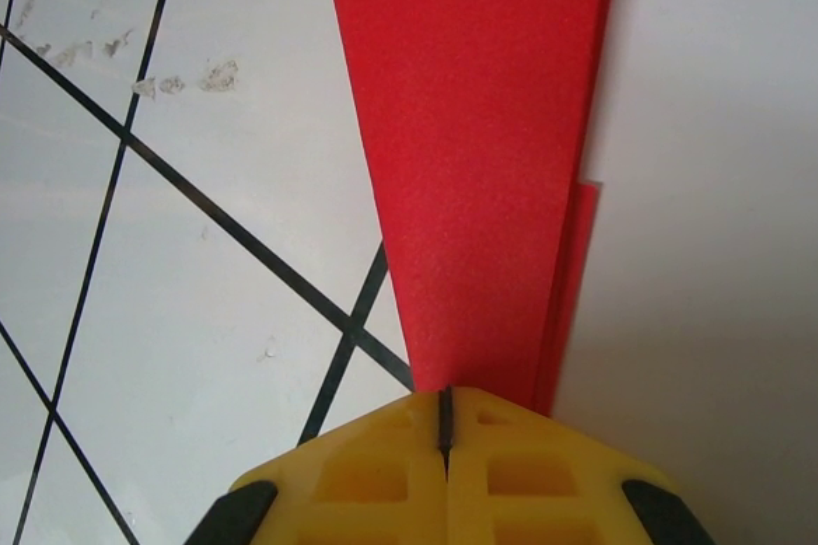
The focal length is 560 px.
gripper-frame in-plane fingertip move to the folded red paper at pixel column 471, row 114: 0.4 centimeters right, 4.6 centimeters up
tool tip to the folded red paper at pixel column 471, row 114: 5.2 centimeters
